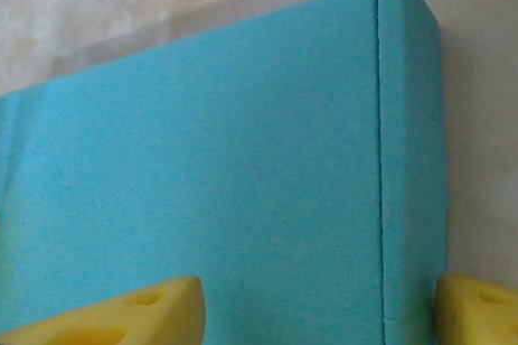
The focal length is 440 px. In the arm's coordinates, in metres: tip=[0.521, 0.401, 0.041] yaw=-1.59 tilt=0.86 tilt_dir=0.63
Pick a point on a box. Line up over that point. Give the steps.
Box: at (260, 156)
Going straight down, the gripper lands at: (318, 298)
Error right in the image ≈ -0.014 m
Error up in the image ≈ 0.031 m
Image right, in the arm's axes = (cos(yaw), sin(yaw)) = (cos(-1.59), sin(-1.59)) = (-0.019, -1.000)
Image up, in the arm's axes = (-sin(yaw), cos(yaw)) = (1.000, -0.019)
Move = error right × image right + error up × image up = -0.014 × (-0.019, -1.000) + 0.031 × (1.000, -0.019) = (0.031, 0.013) m
New position = tip + move = (0.521, 0.401) + (0.031, 0.013) = (0.552, 0.414) m
Length of the move = √(0.031² + 0.013²) = 0.034 m
Lined up already (within 0.02 m)? 0.034 ≥ 0.02, so no
